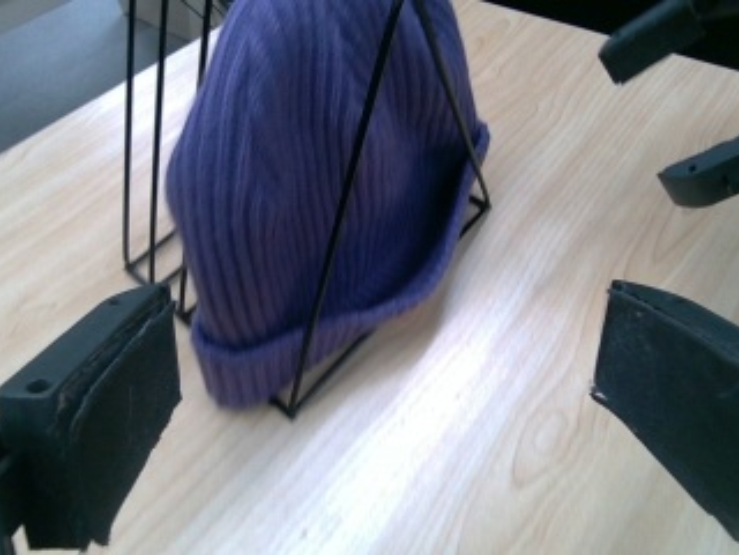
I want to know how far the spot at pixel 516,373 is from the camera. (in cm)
27.3 cm
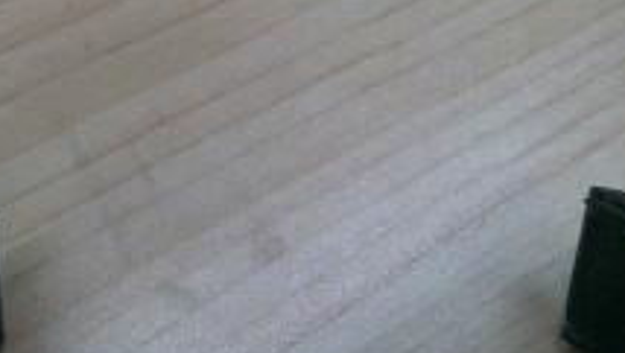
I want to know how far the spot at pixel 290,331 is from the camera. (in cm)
9.8 cm
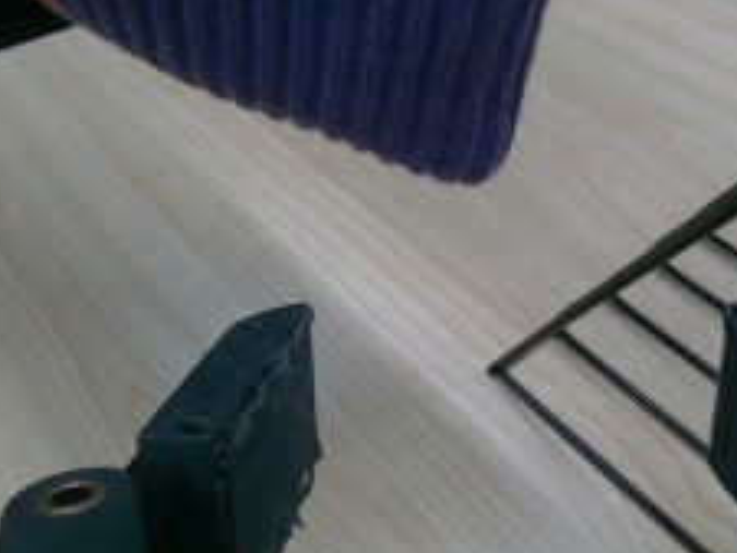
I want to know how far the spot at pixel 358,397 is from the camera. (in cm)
26.9 cm
